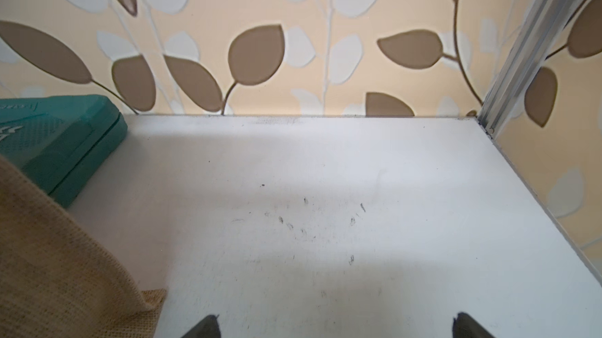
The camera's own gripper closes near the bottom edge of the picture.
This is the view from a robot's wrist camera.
Counting only the direction the gripper points, the green plastic tool case at (60, 133) is ahead of the jaw tips by two hundred nine millimetres.
In the wrist camera frame, the gripper points at the green plastic tool case at (60, 133) by going up.
The off-center distance of the green plastic tool case at (60, 133) from the gripper centerline is three hundred twenty-two millimetres left.
